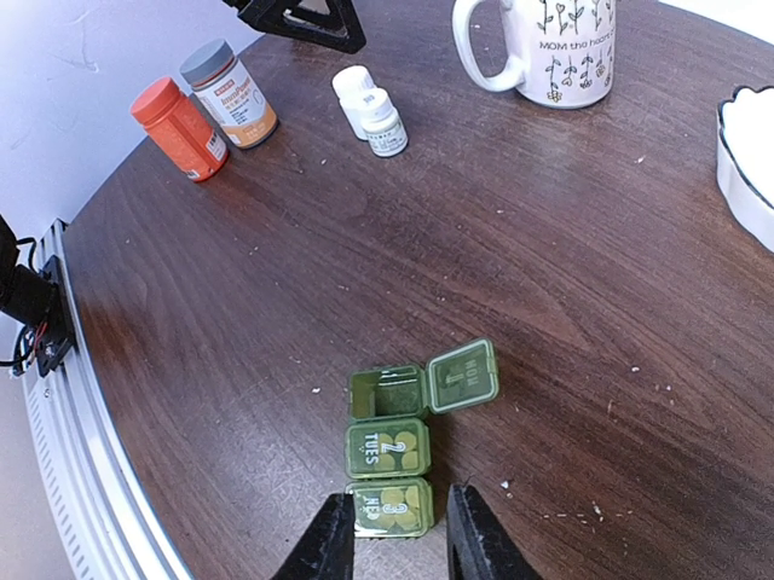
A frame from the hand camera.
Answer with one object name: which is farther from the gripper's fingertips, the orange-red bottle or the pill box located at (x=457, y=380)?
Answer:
The orange-red bottle
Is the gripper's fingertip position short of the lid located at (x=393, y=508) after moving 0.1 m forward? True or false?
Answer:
False
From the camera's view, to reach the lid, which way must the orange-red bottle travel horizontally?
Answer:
Right
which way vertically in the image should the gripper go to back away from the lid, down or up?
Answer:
Up
